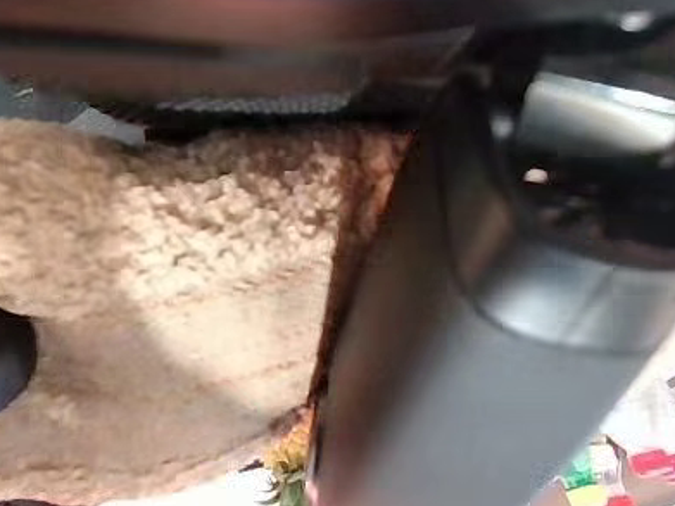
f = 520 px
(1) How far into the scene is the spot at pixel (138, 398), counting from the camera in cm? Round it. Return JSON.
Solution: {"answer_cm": 9}
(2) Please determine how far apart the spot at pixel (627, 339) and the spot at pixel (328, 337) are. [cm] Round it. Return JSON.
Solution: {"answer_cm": 5}
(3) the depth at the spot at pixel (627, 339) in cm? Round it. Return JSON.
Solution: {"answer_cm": 6}
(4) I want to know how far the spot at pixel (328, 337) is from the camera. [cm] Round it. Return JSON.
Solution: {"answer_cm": 9}
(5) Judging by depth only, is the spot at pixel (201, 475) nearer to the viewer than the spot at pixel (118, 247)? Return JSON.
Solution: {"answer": false}
